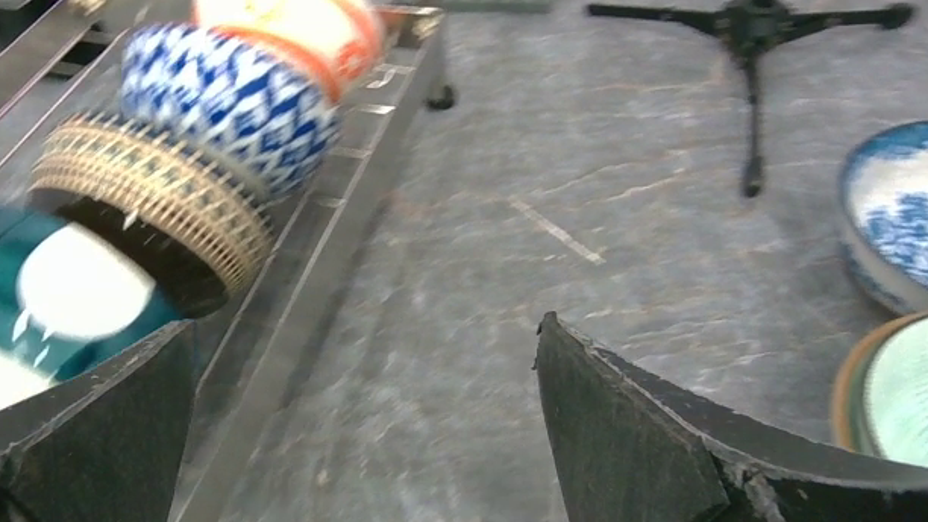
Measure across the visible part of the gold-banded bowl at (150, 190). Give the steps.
Real span ≈ 10.4 cm
Opposite edges: (51, 132), (256, 276)
Span in pixels = √((256 - 51)² + (276 - 132)²) = 251 px
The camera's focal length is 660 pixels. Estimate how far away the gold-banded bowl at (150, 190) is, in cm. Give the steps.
Distance from the camera = focal length · real span / span in pixels = 660 · 10.4 / 251 = 27.3 cm
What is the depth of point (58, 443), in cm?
8.2
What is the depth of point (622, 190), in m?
0.389
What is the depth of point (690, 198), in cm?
37.8
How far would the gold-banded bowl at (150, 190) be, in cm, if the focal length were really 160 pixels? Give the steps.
Distance from the camera = focal length · real span / span in pixels = 160 · 10.4 / 251 = 6.6 cm
